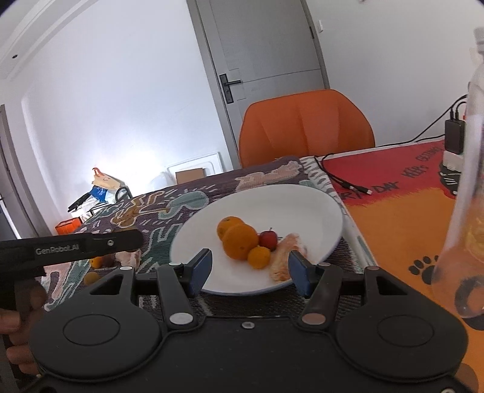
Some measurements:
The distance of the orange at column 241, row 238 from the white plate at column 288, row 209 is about 4 inches.
